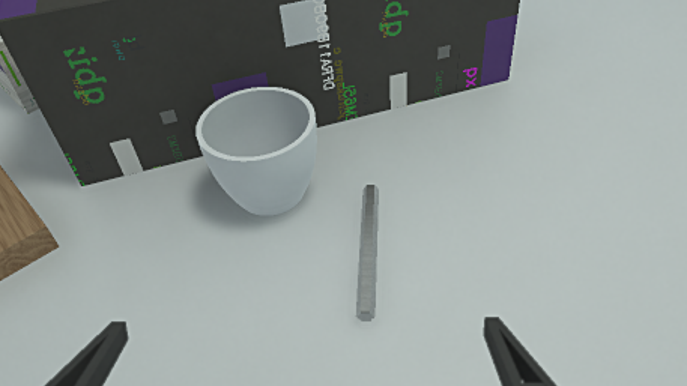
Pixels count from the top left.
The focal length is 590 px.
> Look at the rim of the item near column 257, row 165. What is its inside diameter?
about 2 inches
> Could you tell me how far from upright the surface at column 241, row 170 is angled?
about 3°
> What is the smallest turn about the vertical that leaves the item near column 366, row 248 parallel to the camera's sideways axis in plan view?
about 86°
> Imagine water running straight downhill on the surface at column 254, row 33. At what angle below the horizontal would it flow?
about 90°
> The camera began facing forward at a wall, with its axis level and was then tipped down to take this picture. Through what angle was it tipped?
about 45°
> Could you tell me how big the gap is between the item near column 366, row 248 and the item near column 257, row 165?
about 1 inch
